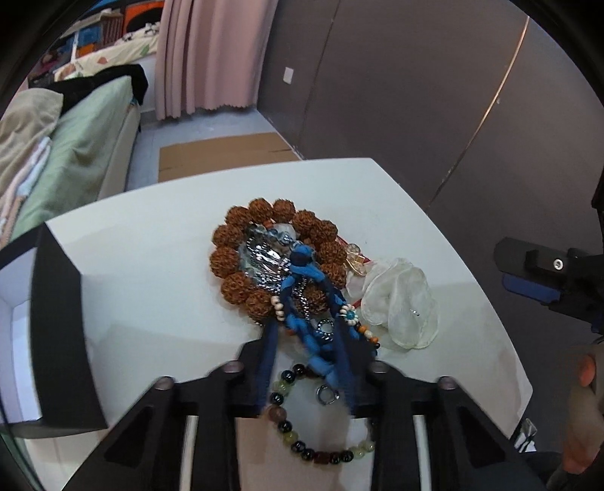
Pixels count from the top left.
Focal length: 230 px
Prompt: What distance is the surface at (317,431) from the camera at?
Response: 10.5 cm

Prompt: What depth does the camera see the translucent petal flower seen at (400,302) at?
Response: 14.1 cm

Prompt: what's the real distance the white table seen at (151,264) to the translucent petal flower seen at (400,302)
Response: 17.3 cm

